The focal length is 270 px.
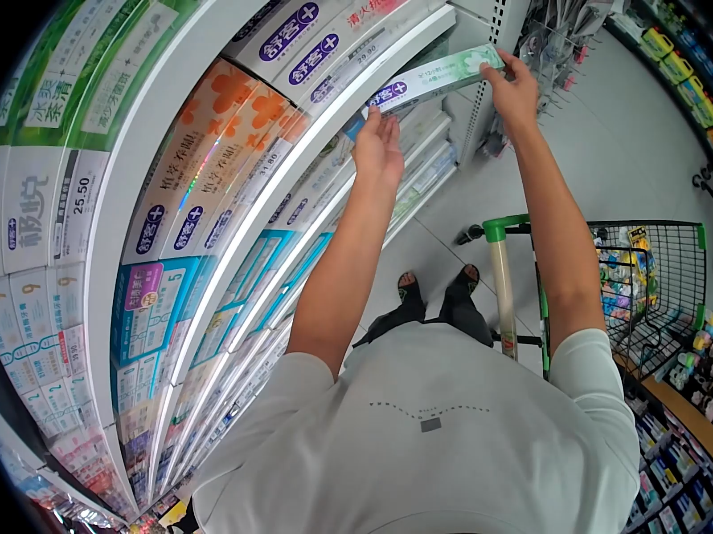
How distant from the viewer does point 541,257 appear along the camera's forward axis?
11.28 inches

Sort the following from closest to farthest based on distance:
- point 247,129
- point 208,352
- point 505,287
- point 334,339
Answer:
1. point 247,129
2. point 334,339
3. point 505,287
4. point 208,352

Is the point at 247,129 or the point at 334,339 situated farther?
the point at 334,339

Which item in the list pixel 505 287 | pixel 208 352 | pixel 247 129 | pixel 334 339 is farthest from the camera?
pixel 208 352

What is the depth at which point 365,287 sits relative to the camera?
34.4cm

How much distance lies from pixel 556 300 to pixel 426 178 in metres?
0.803

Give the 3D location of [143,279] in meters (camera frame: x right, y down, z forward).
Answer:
(-0.272, 0.012, 0.268)

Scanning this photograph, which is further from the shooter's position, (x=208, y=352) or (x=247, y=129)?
(x=208, y=352)

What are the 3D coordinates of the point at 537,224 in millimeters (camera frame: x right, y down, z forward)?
(225, -57, 284)

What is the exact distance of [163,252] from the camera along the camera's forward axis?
10.76 inches

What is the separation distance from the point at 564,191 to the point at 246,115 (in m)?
0.366

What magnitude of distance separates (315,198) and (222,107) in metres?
0.310

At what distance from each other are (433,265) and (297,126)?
3.510 ft

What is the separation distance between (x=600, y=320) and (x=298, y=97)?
42.8 centimetres

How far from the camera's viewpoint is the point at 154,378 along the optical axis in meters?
0.421

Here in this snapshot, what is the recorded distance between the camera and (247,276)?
0.526m

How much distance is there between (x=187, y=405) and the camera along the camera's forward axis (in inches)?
28.37

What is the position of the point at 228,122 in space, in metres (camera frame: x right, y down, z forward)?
(-0.128, -0.142, 0.221)

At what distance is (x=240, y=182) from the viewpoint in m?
0.304

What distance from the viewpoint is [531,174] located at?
0.272 meters

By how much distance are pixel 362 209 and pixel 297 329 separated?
0.557 ft

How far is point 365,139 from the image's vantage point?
0.329 metres
